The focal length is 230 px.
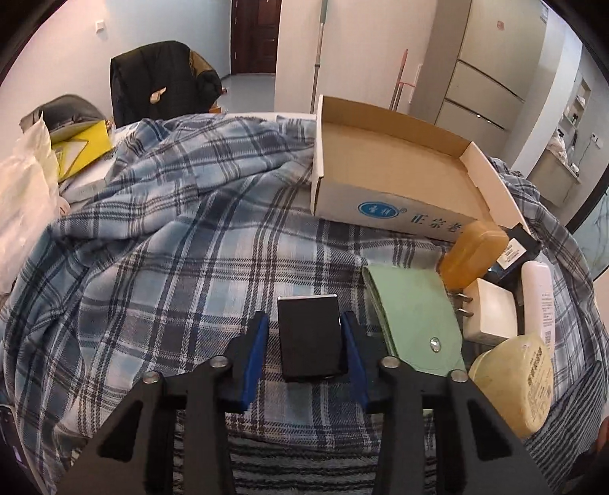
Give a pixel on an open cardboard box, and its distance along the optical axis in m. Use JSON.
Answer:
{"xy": [396, 168], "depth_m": 0.238}

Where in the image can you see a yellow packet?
[82, 152]

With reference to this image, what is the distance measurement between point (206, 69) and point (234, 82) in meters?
2.560

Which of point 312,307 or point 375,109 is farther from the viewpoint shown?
point 375,109

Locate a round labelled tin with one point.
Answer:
[514,385]

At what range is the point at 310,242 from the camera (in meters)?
0.165

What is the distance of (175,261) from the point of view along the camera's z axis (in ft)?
0.496

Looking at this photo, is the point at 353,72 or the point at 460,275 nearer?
the point at 460,275

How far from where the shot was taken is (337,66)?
3.653ft

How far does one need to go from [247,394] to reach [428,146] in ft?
1.180

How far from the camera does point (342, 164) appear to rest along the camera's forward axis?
225mm

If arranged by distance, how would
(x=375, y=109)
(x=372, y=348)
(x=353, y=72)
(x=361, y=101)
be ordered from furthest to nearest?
(x=361, y=101) → (x=353, y=72) → (x=375, y=109) → (x=372, y=348)

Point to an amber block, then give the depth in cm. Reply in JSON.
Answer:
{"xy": [475, 255], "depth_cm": 12.9}

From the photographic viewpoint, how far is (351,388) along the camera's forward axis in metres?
0.117

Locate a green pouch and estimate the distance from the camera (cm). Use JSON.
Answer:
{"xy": [410, 323], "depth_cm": 12.8}

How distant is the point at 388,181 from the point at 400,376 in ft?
0.664

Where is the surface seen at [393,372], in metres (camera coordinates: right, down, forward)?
(0.031, 0.039, 0.069)

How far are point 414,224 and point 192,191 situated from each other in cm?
18.1

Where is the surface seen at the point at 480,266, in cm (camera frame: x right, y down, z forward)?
(13.2, 0.7, 13.8)

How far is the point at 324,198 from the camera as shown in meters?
0.159

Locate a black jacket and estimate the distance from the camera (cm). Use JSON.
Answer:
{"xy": [164, 83], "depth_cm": 80.2}

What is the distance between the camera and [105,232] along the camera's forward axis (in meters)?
0.128

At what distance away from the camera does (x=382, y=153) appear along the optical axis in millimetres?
250
